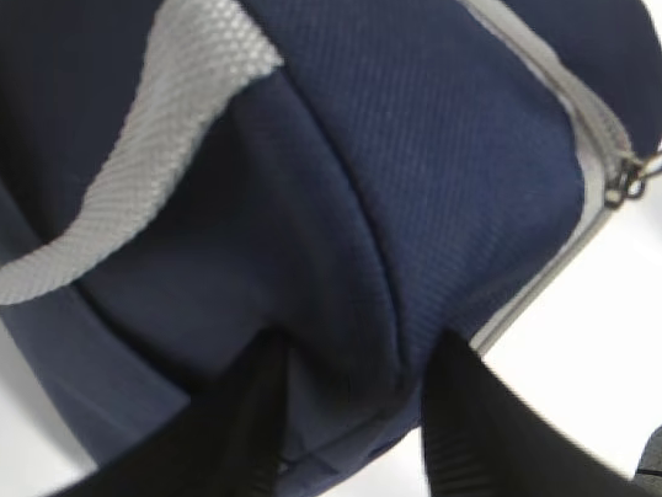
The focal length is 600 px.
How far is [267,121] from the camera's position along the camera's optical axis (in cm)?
9.2

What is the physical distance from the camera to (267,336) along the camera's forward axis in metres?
0.113

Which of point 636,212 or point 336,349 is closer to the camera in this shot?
point 336,349

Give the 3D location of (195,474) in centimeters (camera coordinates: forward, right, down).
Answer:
(6.9, -1.5, 2.5)

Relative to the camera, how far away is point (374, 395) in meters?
0.108

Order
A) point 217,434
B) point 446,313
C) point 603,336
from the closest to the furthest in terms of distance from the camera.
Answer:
point 217,434 < point 446,313 < point 603,336

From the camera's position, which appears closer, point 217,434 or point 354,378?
point 217,434

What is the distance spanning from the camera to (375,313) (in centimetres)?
9.9

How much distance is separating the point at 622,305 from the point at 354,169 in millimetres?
408

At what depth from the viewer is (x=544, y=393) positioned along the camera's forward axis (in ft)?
1.300

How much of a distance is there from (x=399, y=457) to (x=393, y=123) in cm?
28.6

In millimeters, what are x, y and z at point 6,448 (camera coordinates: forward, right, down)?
(274, -142, 87)

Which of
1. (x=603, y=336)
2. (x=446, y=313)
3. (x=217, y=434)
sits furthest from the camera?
(x=603, y=336)

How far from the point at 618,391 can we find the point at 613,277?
3.21 inches

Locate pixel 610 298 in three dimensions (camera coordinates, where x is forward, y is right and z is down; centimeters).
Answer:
(43.7, 20.3, 3.6)

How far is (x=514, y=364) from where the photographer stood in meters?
0.392

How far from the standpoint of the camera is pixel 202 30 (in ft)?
0.297

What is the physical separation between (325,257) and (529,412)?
0.039 m

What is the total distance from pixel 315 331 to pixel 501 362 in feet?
1.002

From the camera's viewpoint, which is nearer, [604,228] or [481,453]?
[481,453]

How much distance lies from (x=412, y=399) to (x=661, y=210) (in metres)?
0.448

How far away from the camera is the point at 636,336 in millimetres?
439

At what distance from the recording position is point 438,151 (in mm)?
102
